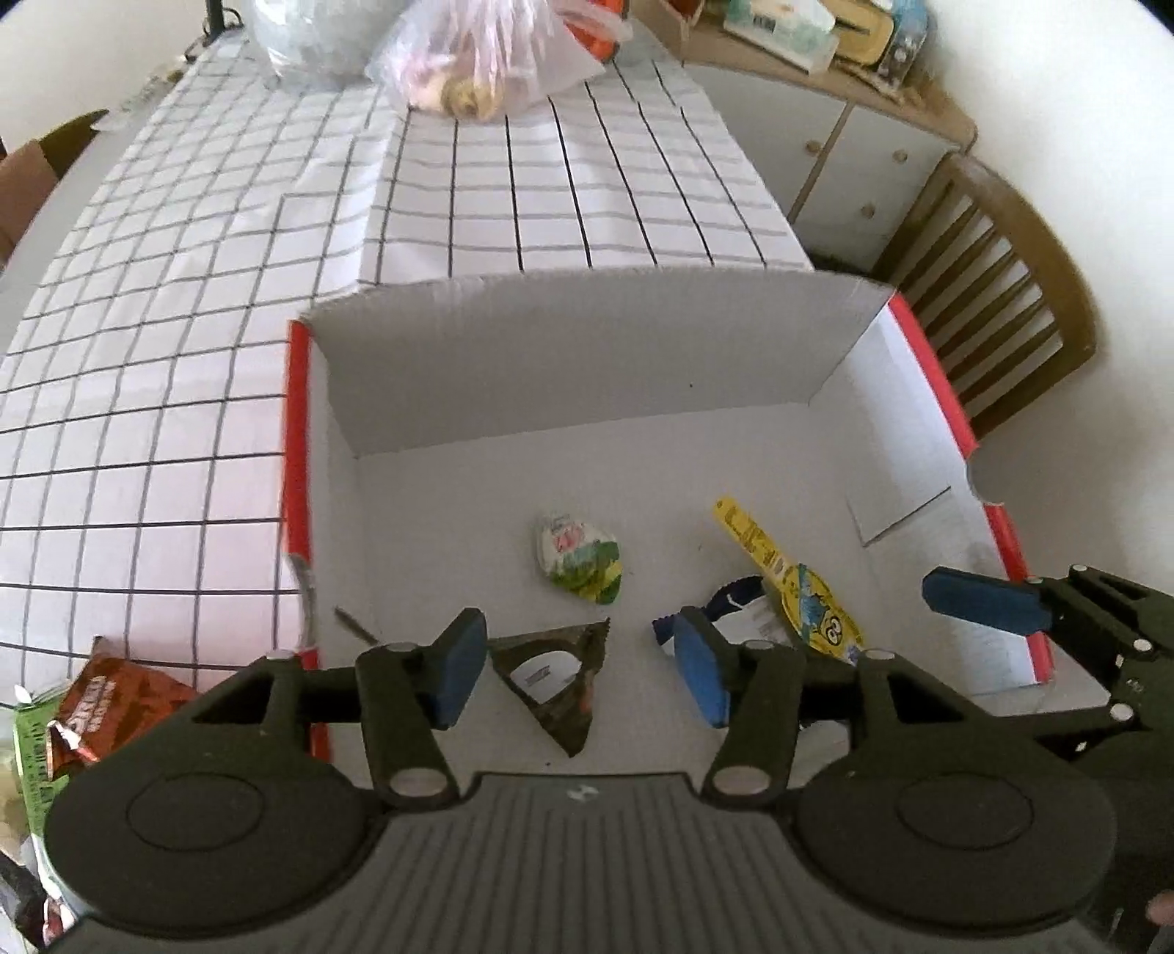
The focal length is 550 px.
> Considering only width, is the green-and-white wrapped snack narrow enough to pass between fingers opened to 3 inches?
yep
> Using the wrist camera's axes, express the position of the green-and-white wrapped snack seen at (579, 561) relative to the dark triangular snack packet seen at (557, 678) as left/right, up/down and forward/back distances.
0.3 inches to the right, 1.5 inches up, 1.9 inches forward
